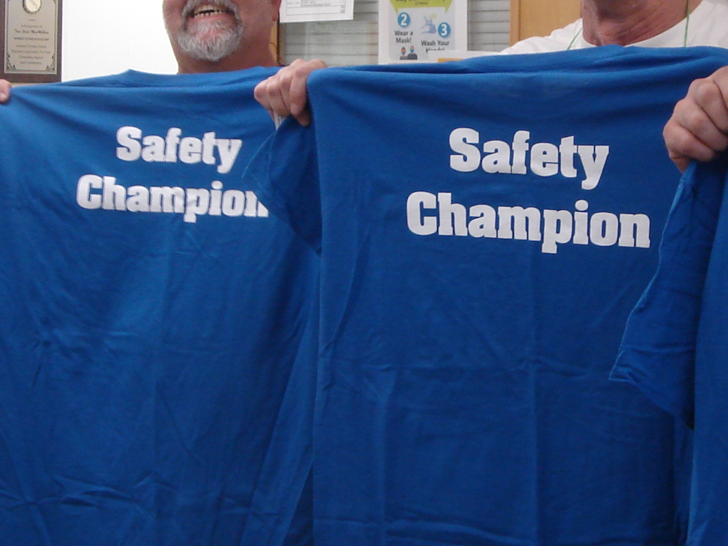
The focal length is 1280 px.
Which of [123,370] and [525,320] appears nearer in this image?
[525,320]

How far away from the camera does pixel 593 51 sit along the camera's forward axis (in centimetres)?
152

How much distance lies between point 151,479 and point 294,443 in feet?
0.80

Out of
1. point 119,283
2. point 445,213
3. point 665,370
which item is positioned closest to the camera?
point 665,370

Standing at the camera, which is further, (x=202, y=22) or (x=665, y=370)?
(x=202, y=22)

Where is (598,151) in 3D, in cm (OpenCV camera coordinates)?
(28, -15, 152)

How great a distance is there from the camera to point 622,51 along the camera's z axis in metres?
1.49

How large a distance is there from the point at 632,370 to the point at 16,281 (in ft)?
3.36

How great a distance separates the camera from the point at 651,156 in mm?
1495

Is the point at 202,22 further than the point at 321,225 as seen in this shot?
Yes

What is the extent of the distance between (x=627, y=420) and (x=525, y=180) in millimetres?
318

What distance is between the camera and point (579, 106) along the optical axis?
1.52m

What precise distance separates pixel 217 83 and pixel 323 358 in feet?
1.42

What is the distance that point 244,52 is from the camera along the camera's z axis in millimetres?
2247

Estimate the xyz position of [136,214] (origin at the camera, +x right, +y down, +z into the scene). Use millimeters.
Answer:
(-331, -87, 1916)

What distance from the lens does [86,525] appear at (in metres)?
1.94

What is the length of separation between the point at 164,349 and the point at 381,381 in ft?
1.18

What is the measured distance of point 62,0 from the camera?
13.6 ft

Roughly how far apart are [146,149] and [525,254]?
625mm

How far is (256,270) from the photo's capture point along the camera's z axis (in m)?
1.80

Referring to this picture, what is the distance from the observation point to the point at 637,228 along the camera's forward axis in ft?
4.98

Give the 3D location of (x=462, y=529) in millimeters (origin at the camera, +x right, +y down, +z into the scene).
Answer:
(128, 328, 1662)

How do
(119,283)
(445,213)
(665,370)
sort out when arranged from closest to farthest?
(665,370) < (445,213) < (119,283)
